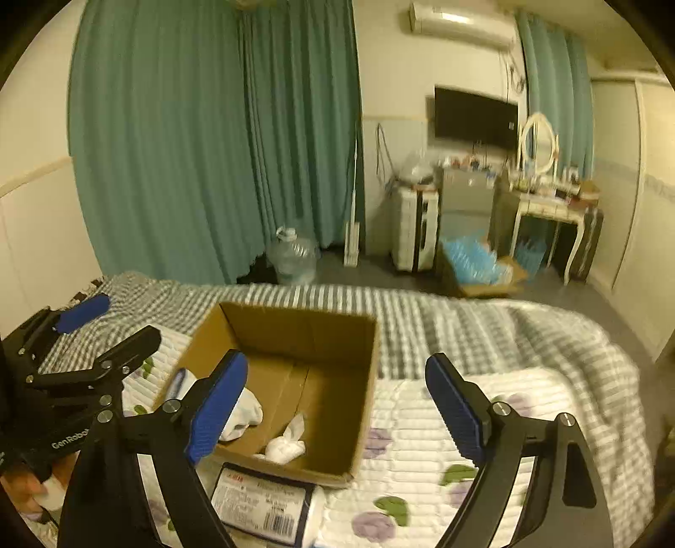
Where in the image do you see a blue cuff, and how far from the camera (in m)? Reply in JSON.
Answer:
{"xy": [177, 383], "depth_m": 0.228}

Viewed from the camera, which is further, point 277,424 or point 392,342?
point 392,342

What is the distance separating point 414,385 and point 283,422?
18.1 cm

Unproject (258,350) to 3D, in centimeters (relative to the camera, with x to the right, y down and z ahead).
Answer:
(-12.0, 10.4, 37.8)

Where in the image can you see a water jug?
(293, 255)

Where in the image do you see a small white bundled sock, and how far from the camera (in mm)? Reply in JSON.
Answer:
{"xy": [285, 445], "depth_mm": 246}

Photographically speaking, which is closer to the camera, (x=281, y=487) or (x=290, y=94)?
(x=281, y=487)

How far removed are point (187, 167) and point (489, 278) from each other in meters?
1.785

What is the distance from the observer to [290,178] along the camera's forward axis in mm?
1991

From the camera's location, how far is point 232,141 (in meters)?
1.557

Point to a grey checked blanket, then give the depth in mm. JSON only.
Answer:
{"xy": [464, 316], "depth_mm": 447}

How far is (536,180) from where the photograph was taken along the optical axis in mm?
1455

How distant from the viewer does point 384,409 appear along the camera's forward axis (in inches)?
12.19

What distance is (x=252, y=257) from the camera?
2025mm

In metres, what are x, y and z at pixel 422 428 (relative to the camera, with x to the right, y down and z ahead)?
(0.107, 0.182, 0.276)

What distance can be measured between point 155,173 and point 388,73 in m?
1.689

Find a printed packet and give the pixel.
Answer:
[262,502]

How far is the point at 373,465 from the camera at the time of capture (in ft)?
0.825

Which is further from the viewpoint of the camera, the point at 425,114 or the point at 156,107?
the point at 425,114

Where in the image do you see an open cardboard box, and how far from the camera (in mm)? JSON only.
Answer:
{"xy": [363, 337], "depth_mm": 312}

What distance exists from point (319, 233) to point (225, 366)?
2152 millimetres

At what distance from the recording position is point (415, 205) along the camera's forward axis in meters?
1.543

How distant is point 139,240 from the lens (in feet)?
2.956
